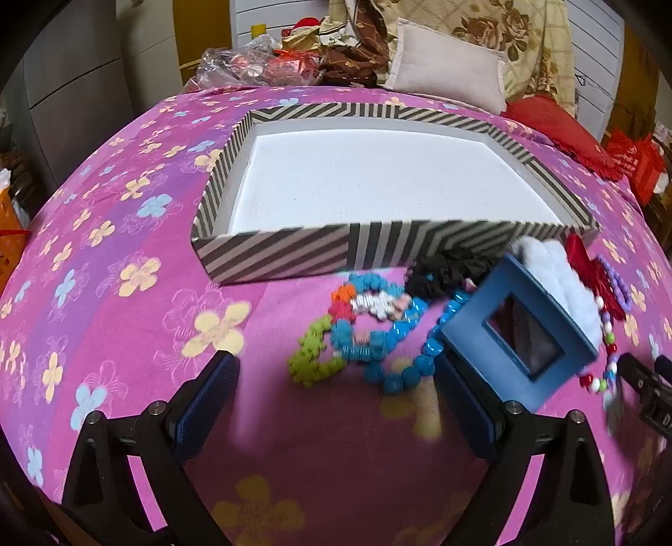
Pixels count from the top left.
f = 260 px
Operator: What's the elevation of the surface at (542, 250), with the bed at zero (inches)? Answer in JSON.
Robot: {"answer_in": 1.4}
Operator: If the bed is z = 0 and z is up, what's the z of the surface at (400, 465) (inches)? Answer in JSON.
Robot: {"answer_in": 0.0}
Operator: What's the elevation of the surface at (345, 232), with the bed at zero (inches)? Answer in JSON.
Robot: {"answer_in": 1.4}
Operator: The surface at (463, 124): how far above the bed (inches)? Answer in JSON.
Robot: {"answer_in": 0.9}
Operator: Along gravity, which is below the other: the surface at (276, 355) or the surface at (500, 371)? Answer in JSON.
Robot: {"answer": "surface at (276, 355)"}
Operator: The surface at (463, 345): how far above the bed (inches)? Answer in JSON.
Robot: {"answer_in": 0.8}
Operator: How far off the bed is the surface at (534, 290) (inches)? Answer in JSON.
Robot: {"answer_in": 1.8}
